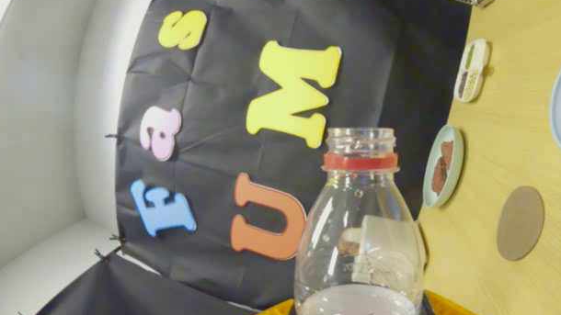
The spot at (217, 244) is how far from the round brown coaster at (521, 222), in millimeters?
Around 1080 millimeters, point to point.
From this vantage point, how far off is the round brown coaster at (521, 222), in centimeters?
The camera is 26.9 centimeters from the round brown coaster at (521, 222).
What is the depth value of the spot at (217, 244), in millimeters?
Its depth is about 1148 millimeters.
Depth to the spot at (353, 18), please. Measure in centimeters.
Somewhere near 86.8 centimeters.
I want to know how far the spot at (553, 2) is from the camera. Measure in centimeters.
About 25.3 centimeters from the camera.
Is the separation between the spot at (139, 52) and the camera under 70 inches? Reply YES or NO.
YES.
